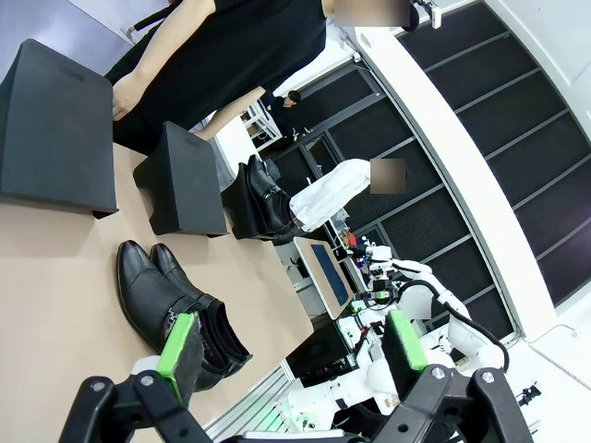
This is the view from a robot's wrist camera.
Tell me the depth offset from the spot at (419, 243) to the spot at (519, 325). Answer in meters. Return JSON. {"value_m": -0.92}
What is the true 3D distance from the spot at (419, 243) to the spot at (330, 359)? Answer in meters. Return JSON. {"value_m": 2.95}
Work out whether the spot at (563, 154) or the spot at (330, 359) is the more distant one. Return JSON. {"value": "spot at (563, 154)"}
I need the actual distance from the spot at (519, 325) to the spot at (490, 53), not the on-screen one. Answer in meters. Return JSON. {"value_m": 3.95}
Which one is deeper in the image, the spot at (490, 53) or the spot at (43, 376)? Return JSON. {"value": "spot at (490, 53)"}
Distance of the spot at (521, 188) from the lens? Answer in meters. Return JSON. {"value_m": 3.75}
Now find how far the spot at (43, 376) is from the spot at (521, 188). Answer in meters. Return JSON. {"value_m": 4.85}
